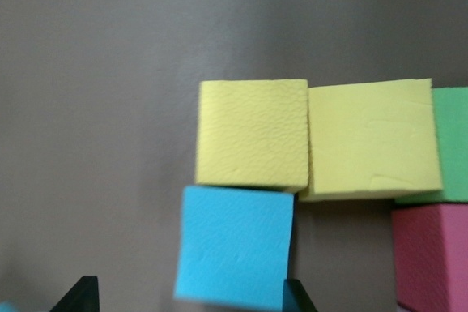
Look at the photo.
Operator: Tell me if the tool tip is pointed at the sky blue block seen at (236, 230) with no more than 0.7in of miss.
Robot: no
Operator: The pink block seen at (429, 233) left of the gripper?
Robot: no
